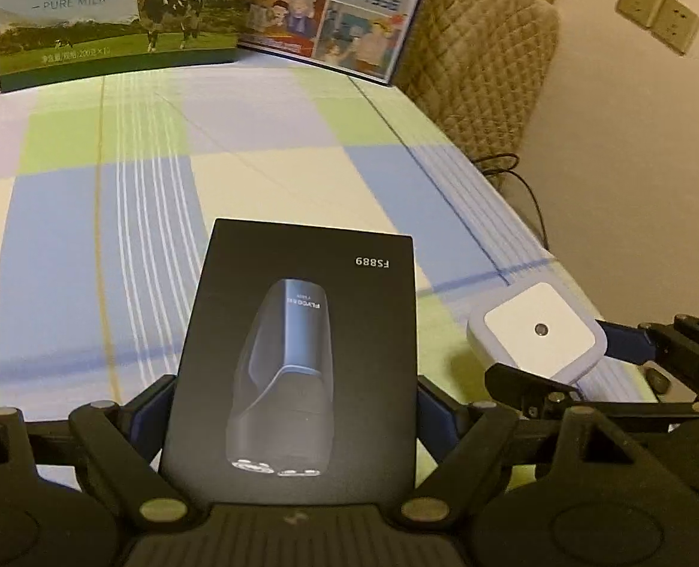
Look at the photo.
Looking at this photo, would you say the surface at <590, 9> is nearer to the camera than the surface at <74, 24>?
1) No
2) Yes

1) No

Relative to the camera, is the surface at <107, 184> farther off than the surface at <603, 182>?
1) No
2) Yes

1) No

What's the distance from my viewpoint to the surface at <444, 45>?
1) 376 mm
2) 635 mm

2) 635 mm

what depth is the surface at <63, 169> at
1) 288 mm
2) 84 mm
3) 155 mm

1) 288 mm

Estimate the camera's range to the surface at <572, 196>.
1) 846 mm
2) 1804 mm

1) 846 mm

